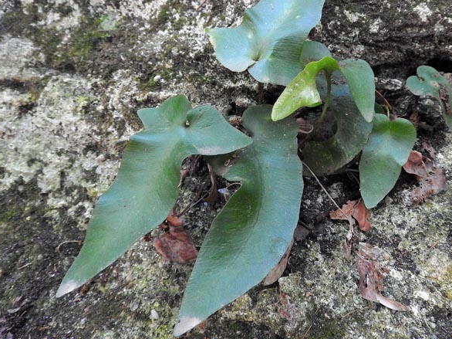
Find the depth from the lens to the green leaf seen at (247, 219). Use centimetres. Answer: 18.8cm
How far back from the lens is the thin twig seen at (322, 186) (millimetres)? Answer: 232mm
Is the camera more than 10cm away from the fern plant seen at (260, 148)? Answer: yes
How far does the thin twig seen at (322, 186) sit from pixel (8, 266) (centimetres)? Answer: 17.5cm
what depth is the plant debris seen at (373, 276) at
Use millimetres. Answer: 207mm
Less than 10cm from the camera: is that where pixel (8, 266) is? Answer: no
